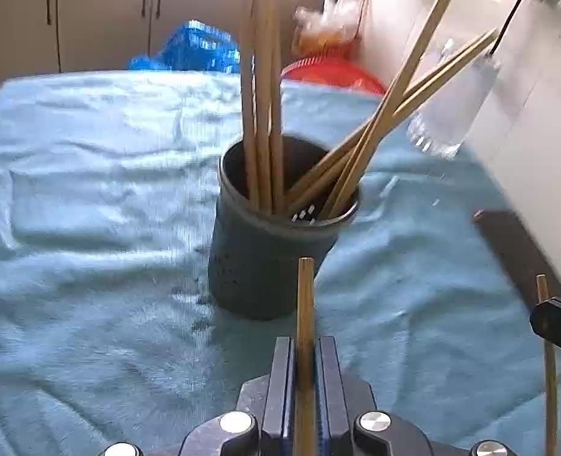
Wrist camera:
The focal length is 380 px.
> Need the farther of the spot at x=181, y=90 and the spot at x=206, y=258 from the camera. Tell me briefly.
The spot at x=181, y=90 is the farther one.
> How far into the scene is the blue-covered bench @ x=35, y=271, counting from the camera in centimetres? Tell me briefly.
Maybe 23.7 cm.
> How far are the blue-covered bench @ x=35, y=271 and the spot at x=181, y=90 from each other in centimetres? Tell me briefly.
Straight line: 30.7 cm.
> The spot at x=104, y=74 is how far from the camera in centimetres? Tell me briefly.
It's roughly 45.7 cm from the lens.
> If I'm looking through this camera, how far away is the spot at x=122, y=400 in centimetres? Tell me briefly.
It's roughly 19.4 cm from the lens.
